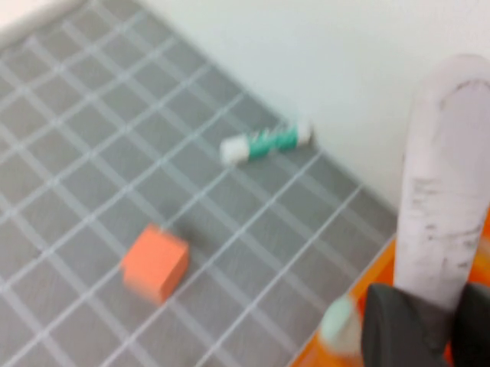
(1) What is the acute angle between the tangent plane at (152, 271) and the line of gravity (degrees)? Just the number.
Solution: 82
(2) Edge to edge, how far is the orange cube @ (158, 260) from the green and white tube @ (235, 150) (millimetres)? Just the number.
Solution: 100
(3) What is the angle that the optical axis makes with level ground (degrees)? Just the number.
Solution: 60
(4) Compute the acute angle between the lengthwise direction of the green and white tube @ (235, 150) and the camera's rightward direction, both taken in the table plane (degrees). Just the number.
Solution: 16
